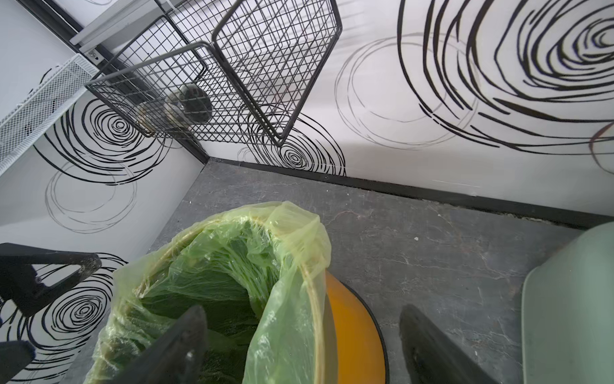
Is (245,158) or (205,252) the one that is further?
(245,158)

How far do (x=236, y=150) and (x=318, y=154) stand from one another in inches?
12.53

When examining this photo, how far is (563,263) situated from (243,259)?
1.068 ft

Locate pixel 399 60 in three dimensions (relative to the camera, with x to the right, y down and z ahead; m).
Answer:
(0.120, -0.159, 0.291)

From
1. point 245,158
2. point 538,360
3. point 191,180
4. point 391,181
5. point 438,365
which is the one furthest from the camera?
point 191,180

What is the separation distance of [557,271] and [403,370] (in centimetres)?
21.9

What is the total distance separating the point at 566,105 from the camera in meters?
0.251

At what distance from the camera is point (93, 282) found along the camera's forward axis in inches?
25.67

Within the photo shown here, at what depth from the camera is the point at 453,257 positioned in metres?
0.368

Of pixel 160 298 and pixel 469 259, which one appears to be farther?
pixel 469 259

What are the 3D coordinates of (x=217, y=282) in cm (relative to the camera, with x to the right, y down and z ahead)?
(-11.0, 10.4, 27.8)

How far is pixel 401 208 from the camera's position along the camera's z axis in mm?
441

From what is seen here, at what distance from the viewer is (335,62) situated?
0.332m

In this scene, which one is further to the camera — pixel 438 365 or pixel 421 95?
pixel 421 95

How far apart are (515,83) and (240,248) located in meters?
0.354

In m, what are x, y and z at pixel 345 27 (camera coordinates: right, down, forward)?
(0.048, -0.196, 0.285)

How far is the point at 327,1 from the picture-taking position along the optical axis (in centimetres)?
22.3

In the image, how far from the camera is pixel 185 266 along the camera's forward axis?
0.805 feet

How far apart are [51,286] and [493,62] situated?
498 mm

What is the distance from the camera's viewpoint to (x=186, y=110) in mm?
255

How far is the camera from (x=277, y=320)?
15.5 cm

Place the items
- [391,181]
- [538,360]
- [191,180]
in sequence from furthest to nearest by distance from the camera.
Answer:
[191,180], [391,181], [538,360]

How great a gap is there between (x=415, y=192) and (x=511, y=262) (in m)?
0.177
